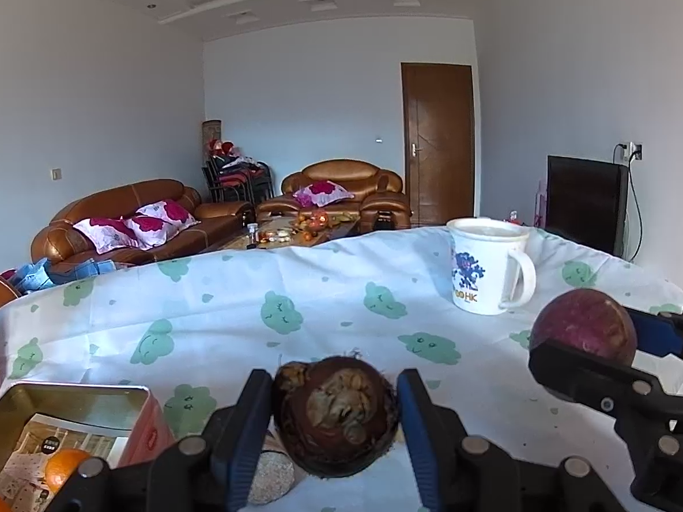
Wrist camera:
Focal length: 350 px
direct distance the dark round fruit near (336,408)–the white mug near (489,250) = 302 millimetres
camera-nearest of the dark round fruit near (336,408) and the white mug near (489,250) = the dark round fruit
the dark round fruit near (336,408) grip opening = 39 millimetres
